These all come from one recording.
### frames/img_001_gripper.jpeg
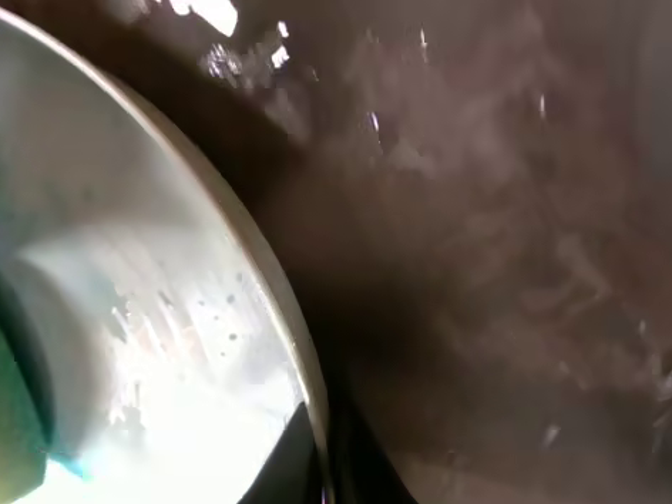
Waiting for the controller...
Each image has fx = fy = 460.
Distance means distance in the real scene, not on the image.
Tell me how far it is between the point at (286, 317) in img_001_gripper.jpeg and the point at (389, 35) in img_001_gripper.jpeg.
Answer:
A string stretched from the point at (286, 317) in img_001_gripper.jpeg to the point at (389, 35) in img_001_gripper.jpeg would measure 5.3 centimetres.
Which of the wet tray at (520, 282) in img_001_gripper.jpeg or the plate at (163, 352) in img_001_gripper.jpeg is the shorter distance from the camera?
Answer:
Between the plate at (163, 352) in img_001_gripper.jpeg and the wet tray at (520, 282) in img_001_gripper.jpeg, the nearer to the camera turns out to be the wet tray.
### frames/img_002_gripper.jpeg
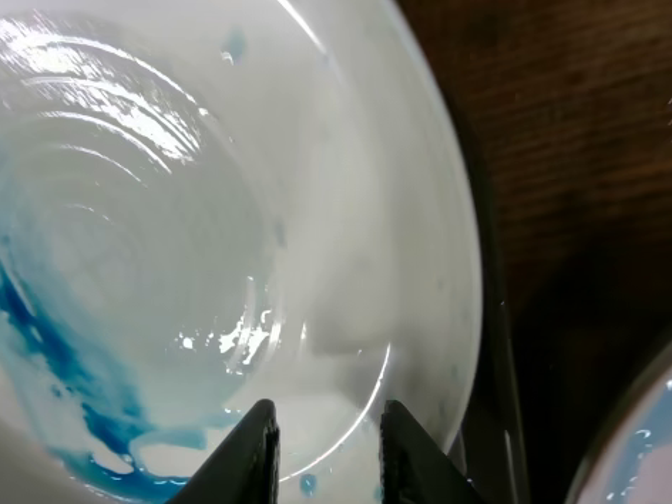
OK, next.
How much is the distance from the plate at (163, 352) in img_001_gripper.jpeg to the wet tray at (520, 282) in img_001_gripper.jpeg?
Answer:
A straight line from the plate at (163, 352) in img_001_gripper.jpeg to the wet tray at (520, 282) in img_001_gripper.jpeg would be 7.7 centimetres long.
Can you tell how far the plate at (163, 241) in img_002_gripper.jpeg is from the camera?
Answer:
The z-distance from the camera to the plate at (163, 241) in img_002_gripper.jpeg is 11.8 centimetres.
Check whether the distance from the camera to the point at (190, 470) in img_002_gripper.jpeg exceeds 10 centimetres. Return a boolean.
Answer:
true
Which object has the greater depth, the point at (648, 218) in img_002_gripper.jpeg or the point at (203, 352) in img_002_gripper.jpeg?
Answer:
Looking at the point at (648, 218) in img_002_gripper.jpeg and the point at (203, 352) in img_002_gripper.jpeg, the one further back is the point at (203, 352) in img_002_gripper.jpeg.
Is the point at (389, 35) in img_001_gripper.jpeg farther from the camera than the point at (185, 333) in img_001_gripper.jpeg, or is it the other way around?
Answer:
Comparing how far the point at (389, 35) in img_001_gripper.jpeg and the point at (185, 333) in img_001_gripper.jpeg are from the camera, the farther is the point at (185, 333) in img_001_gripper.jpeg.
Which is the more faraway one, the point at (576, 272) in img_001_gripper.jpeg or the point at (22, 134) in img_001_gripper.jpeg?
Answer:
Of the point at (576, 272) in img_001_gripper.jpeg and the point at (22, 134) in img_001_gripper.jpeg, the more distant from the viewpoint is the point at (22, 134) in img_001_gripper.jpeg.
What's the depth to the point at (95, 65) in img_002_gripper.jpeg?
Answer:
The photo places the point at (95, 65) in img_002_gripper.jpeg at a depth of 11.1 centimetres.
